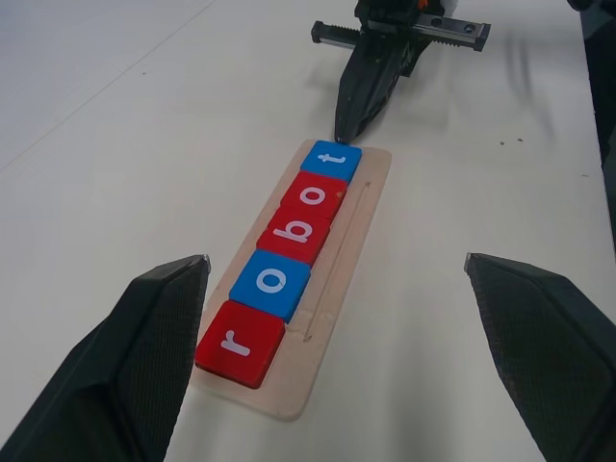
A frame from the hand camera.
Operator: Quick one: depth of the point at column 571, row 139?
Options: 26.2 cm | 43.6 cm | 15.7 cm
Robot: 26.2 cm
Operator: What's the distance from my viewpoint to the point at column 379, row 25?
Options: 25.2 cm | 47.8 cm | 13.3 cm
Robot: 25.2 cm
Operator: How far back from the lens is the point at column 355, row 424?
Options: 1.9 cm | 7.7 cm | 15.5 cm | 3.8 cm
Robot: 15.5 cm
